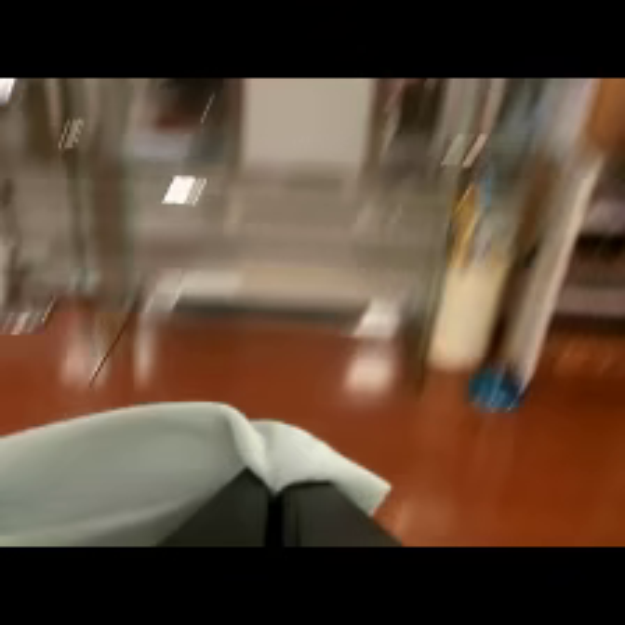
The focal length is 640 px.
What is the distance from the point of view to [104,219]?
1236 millimetres

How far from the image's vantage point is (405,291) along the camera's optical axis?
1232 millimetres

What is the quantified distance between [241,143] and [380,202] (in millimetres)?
271

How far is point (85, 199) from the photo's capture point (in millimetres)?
1224

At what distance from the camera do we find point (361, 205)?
1.165 meters

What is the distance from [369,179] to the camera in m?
1.137

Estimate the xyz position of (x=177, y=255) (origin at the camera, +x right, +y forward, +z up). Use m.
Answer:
(-0.188, 1.279, 0.184)

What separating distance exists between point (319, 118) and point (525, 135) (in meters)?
0.336

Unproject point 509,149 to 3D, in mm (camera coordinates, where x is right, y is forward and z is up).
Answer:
(371, 1000, 309)

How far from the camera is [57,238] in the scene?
1.259m

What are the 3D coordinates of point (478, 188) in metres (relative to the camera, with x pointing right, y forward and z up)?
(0.334, 1.033, 0.257)

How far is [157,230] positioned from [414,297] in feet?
1.695

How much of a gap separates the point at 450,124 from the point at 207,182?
1.438ft

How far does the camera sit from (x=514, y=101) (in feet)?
3.184

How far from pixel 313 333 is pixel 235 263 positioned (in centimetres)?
20.9

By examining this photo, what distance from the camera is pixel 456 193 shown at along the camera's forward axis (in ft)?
3.628

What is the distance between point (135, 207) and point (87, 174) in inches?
4.17

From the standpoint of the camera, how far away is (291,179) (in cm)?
116.4
